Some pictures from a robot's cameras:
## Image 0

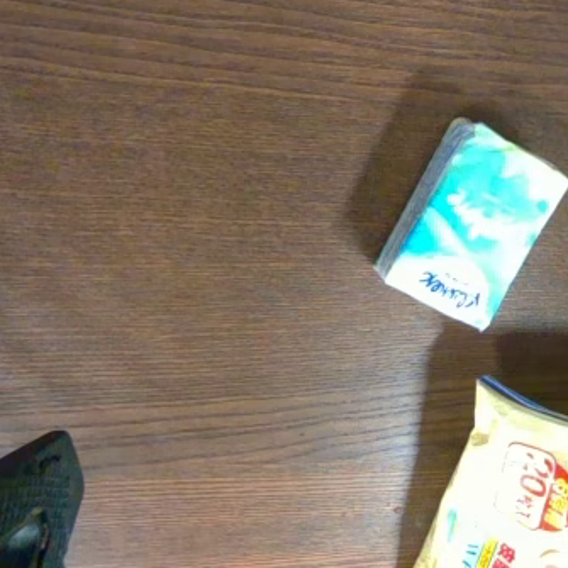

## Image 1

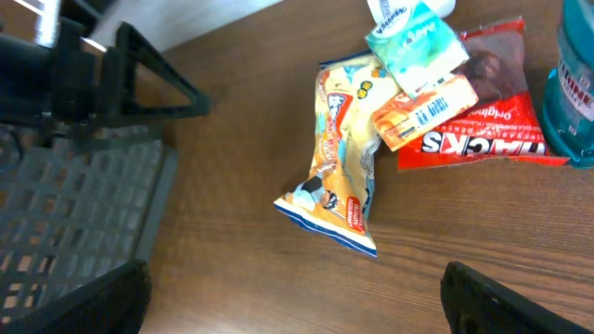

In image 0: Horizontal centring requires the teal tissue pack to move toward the left.
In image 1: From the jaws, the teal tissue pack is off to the right as seen in the photo.
